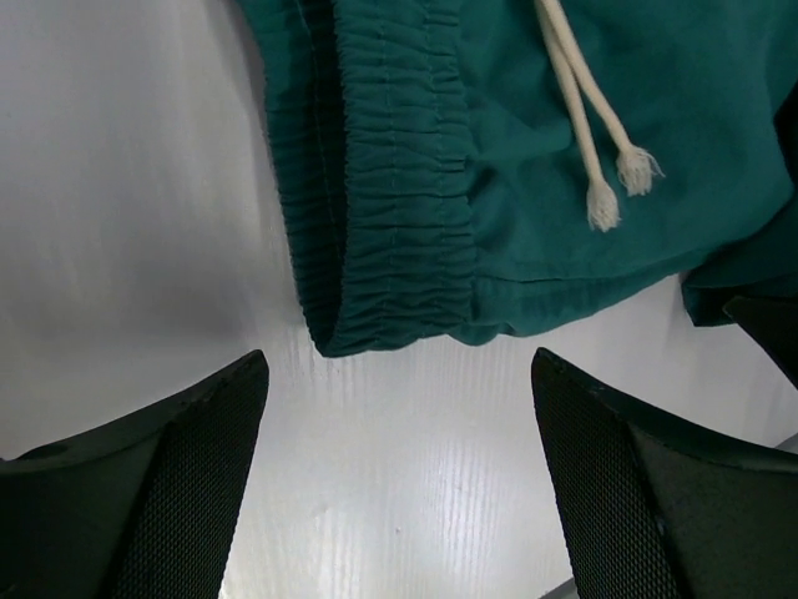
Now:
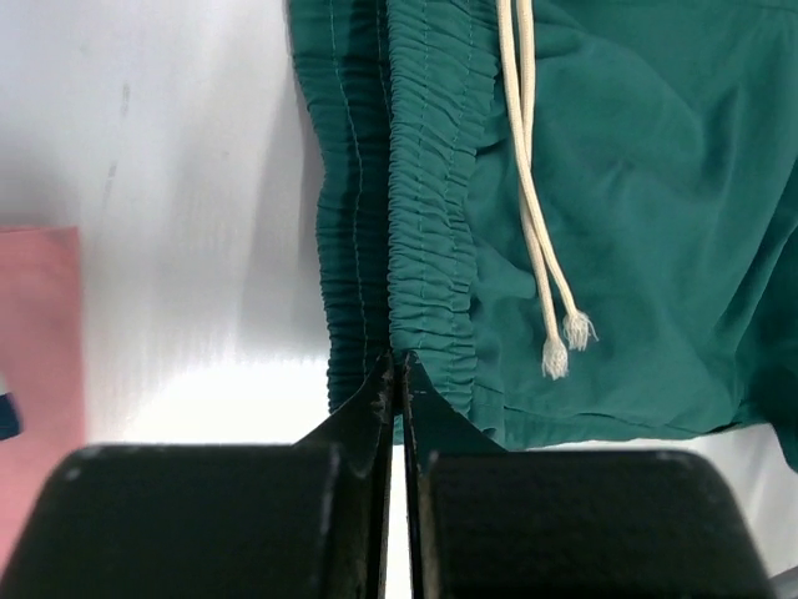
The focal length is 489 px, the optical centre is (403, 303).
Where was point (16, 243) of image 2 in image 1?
out of view
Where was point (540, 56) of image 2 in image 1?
out of view
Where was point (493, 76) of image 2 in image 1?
out of view
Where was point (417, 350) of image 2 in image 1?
moved
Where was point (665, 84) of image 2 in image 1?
out of view
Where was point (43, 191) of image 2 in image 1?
out of view
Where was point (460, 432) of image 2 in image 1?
on the gripper
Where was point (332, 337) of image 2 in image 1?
moved
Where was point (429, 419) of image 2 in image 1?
on the gripper
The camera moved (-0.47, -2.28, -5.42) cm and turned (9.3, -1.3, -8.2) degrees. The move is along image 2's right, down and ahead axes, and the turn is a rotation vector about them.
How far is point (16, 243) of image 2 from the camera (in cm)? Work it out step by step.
Same point in image 1: out of view, so can't triangulate
Estimated depth ~ 13.1 cm
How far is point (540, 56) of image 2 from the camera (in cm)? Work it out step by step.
Same point in image 1: out of view, so can't triangulate
Estimated depth ~ 21.5 cm
